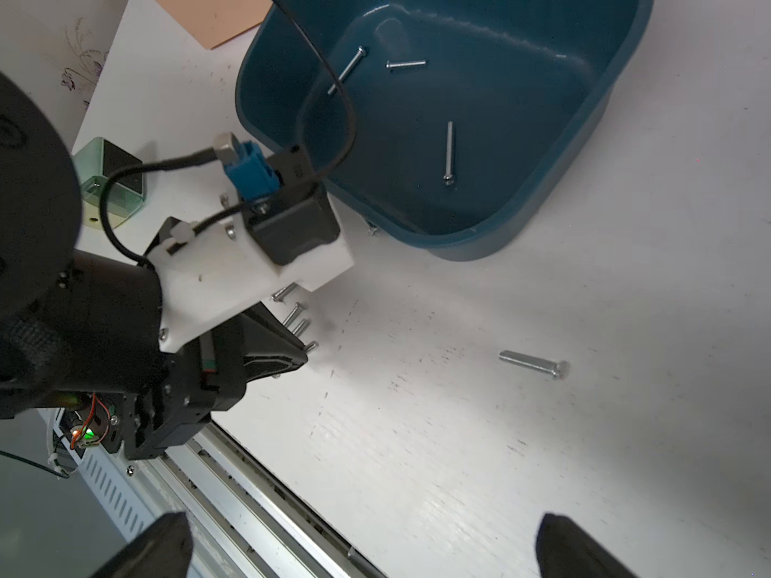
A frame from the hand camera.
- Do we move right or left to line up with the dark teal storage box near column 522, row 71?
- Right, as far as I can tell.
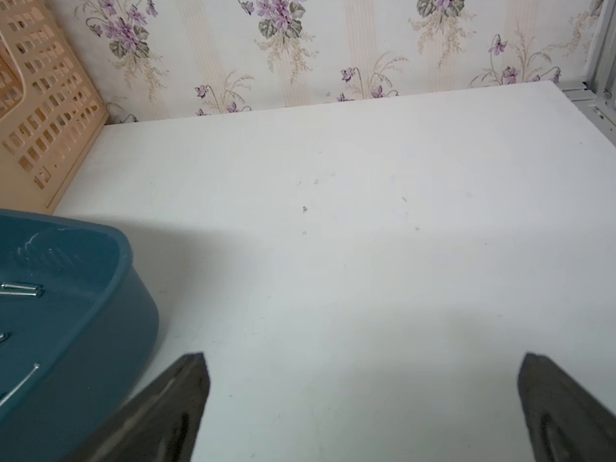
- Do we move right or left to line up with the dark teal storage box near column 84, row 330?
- Left, as far as I can tell.
